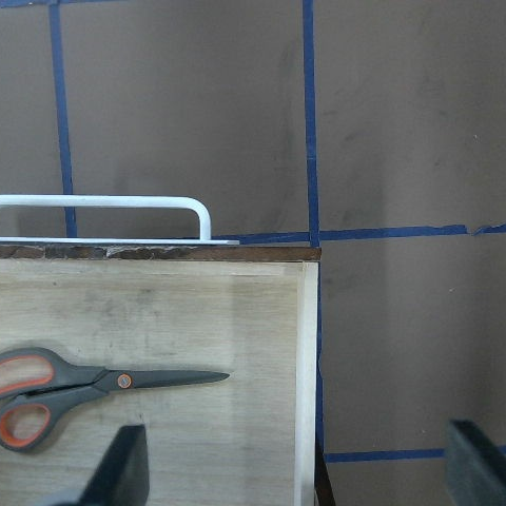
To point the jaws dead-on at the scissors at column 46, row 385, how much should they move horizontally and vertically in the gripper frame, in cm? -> left: 17.5cm and down: 6.4cm
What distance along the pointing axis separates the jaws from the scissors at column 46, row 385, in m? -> 0.214m
